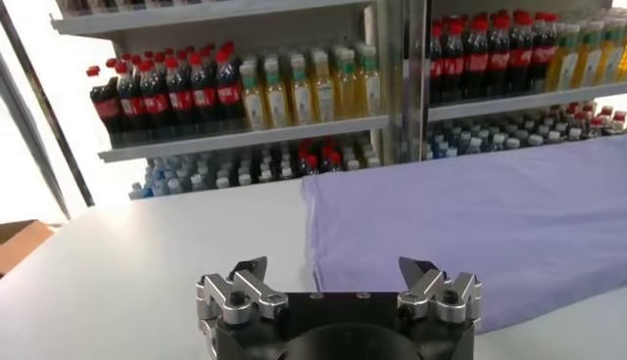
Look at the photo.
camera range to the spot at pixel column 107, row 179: 65.1 inches
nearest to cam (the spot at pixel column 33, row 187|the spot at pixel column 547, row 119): The spot at pixel column 547, row 119
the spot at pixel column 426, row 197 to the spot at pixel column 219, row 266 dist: 10.2 inches
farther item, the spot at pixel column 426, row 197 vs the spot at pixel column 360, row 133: The spot at pixel column 360, row 133
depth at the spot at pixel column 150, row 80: 35.7 inches
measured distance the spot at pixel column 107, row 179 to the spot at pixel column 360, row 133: 51.9 inches
